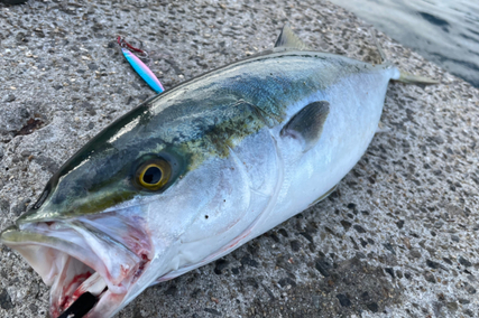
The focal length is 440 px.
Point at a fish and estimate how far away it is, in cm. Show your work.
Position in the image: (199, 172)
Edges: (34, 267), (394, 65)
Apparent size = sqrt((394 - 34)^2 + (267 - 65)^2) = 413 px
Physical size ≈ 42.0 cm
Depth = focal length * physical size / apparent size = 440 * 42.0 / 413 = 44.7 cm
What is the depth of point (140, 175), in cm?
41.1
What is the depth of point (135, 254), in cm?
38.6
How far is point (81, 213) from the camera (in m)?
0.383
